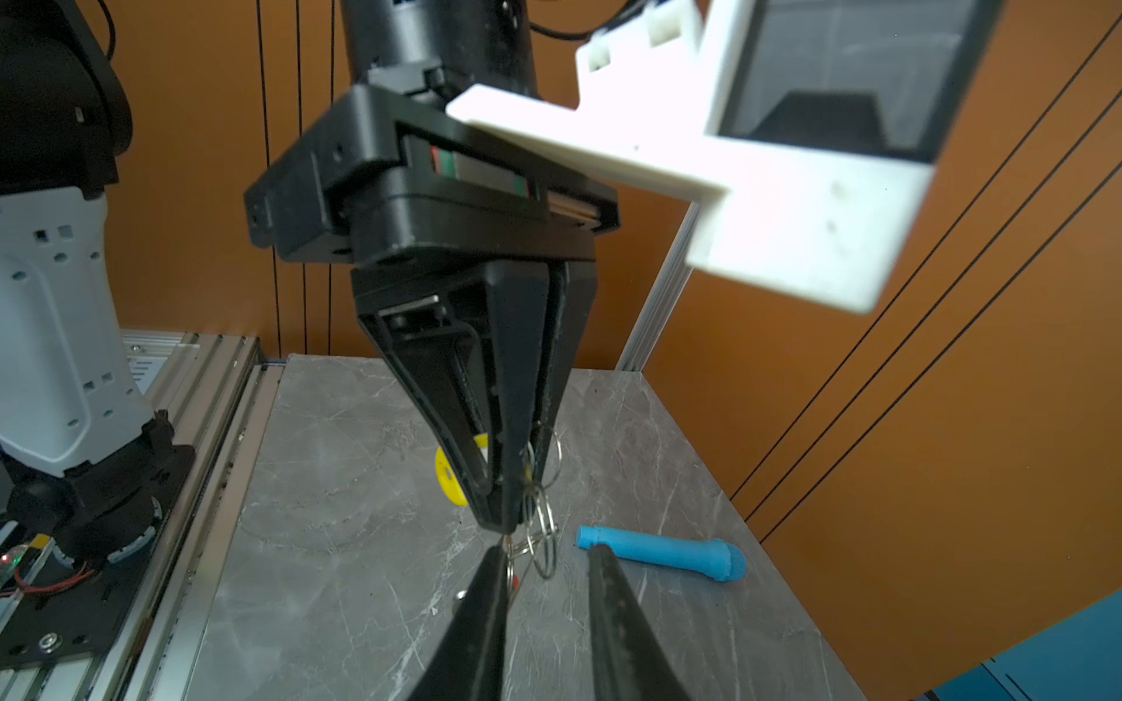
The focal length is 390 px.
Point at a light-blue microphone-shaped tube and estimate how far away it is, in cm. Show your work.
Position in the image: (714, 558)
Endpoints: (580, 527), (746, 567)
Size in the image = √((746 - 580)² + (567 - 527)²) = 171 px
Real size ≈ 23.2 cm
Depth = focal length · real size / size in the image = 390 · 23.2 / 171 = 52.9 cm
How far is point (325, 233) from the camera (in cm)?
8.2
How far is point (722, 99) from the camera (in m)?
0.064
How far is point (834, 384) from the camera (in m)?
0.543
